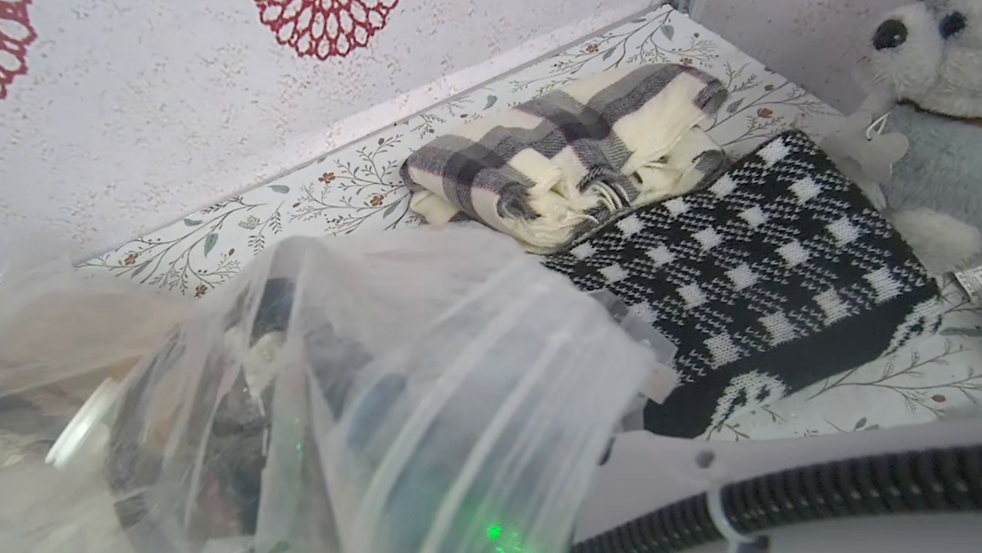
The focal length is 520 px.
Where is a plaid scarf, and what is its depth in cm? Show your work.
Location: (571, 158)
Opposite edges: (425, 219), (722, 103)
Apparent size = √((722 − 425)² + (219 − 103)²) = 319 px
True size ≈ 28.0 cm
Depth = focal length × true size / apparent size = 520 × 28.0 / 319 = 45.6 cm
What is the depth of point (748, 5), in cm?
64.0
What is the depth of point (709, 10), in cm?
68.8
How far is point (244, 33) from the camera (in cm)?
53.7
